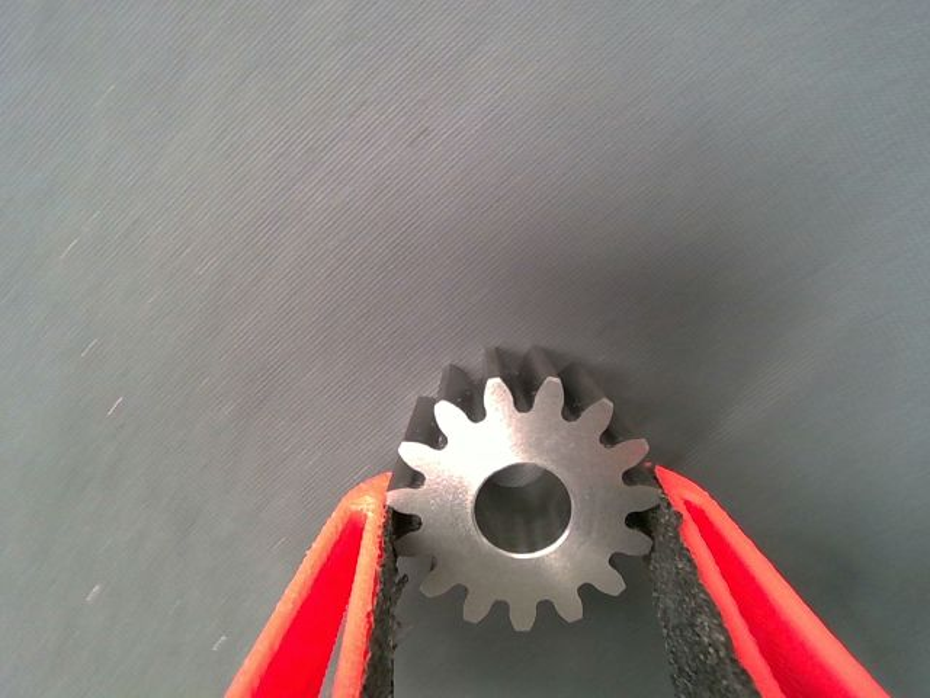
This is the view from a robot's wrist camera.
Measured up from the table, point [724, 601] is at 43mm.
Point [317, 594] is 41mm above the table.
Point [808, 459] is 0mm above the table.
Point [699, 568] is 38mm above the table.
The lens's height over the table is 105mm.
